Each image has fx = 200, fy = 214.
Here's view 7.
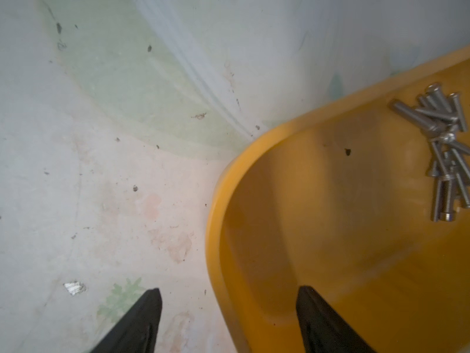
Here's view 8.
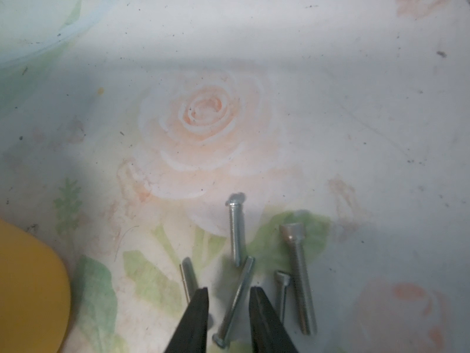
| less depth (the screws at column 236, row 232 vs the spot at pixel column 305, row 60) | screws at column 236, row 232 |
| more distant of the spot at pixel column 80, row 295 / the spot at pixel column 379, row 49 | spot at pixel column 379, row 49 |
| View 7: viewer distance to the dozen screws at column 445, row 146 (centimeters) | 19.3 |
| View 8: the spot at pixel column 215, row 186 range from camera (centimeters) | 12.2 |
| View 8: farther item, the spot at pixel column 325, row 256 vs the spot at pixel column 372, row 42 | spot at pixel column 372, row 42 |
